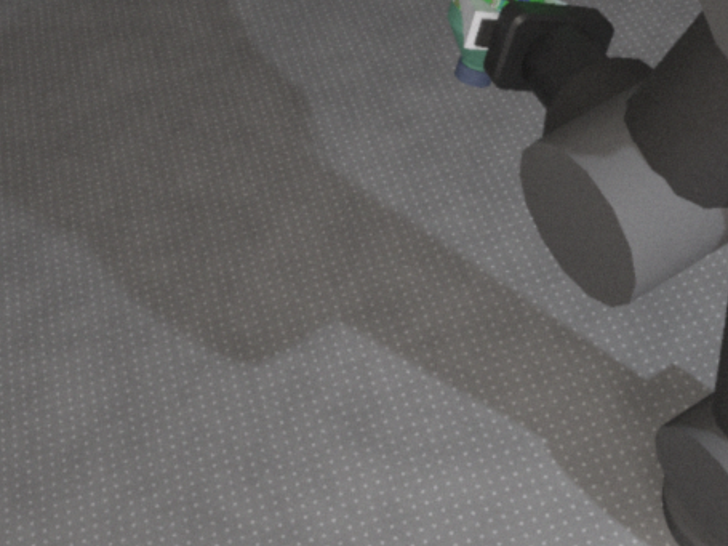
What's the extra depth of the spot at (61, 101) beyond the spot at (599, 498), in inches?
18.9
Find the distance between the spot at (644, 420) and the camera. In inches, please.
37.1
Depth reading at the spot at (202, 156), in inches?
49.9
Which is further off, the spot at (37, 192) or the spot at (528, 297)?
spot at (37, 192)
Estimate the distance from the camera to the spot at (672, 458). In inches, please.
32.1
